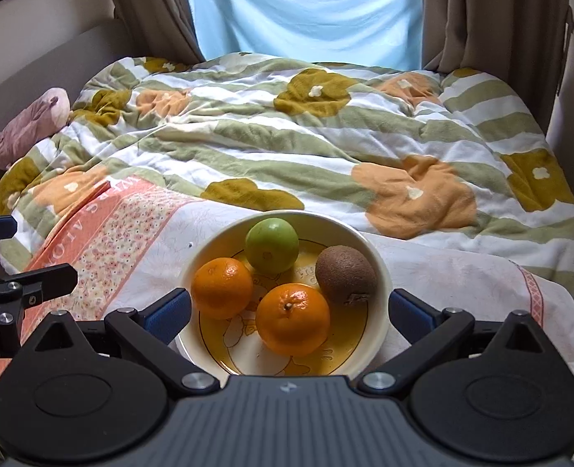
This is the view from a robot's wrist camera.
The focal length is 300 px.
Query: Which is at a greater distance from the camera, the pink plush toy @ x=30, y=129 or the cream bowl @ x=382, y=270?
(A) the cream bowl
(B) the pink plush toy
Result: (B)
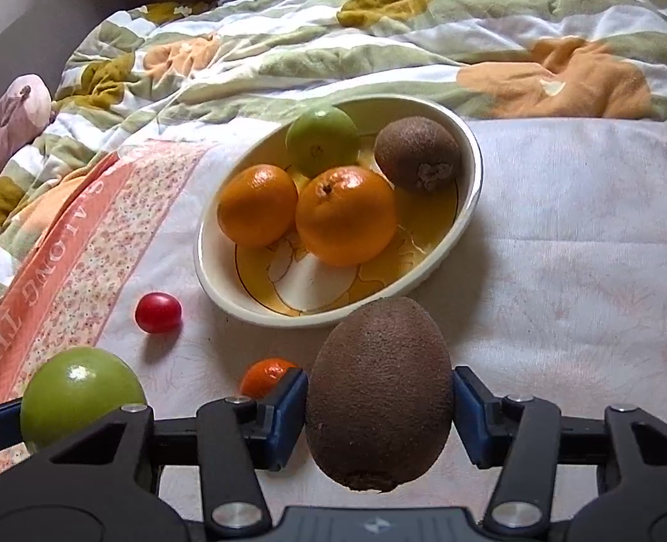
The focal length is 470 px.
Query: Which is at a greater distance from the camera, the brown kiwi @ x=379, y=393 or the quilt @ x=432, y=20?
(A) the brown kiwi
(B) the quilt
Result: (B)
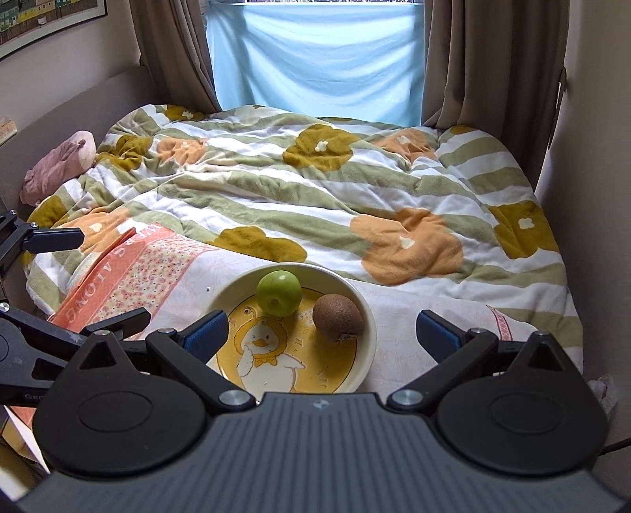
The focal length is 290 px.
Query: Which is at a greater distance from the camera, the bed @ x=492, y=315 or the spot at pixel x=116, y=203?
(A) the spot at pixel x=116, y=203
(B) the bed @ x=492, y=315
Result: (A)
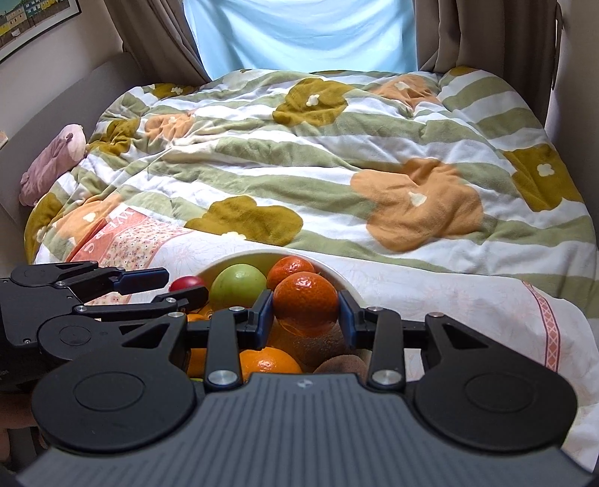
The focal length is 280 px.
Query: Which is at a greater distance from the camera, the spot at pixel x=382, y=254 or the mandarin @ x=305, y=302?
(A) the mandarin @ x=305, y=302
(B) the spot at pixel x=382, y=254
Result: (B)
